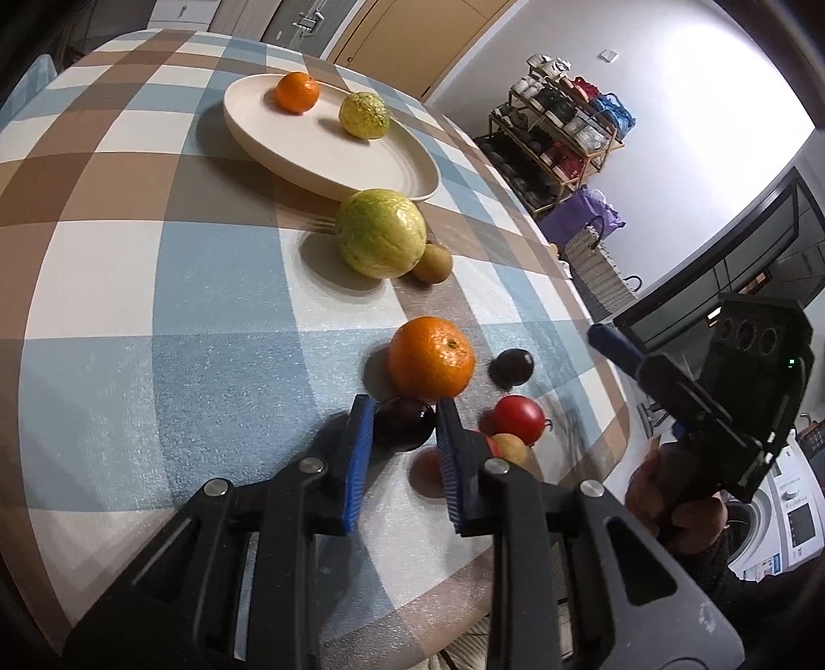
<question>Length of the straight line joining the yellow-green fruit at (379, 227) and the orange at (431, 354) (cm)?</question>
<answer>6.6</answer>
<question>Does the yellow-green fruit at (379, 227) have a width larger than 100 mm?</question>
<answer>no</answer>
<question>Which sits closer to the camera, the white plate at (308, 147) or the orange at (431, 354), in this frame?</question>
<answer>orange</answer>
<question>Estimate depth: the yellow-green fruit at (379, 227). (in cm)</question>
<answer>14.9</answer>
